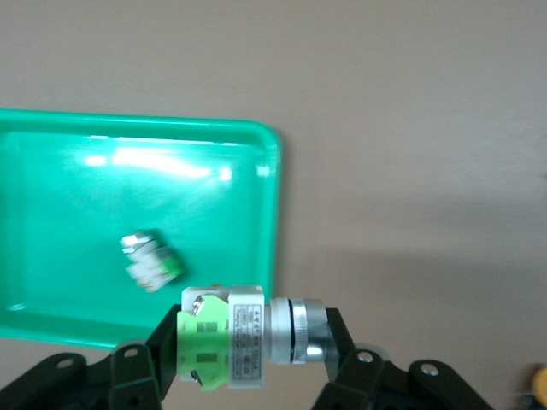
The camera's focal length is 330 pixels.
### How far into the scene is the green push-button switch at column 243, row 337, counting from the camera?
Approximately 131mm.

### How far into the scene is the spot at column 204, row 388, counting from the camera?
Roughly 128mm.

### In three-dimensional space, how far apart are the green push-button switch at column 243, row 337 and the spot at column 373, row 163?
Estimated: 255mm.

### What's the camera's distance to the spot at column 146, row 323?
I'd say 376mm.

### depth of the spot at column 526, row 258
That's 333mm.

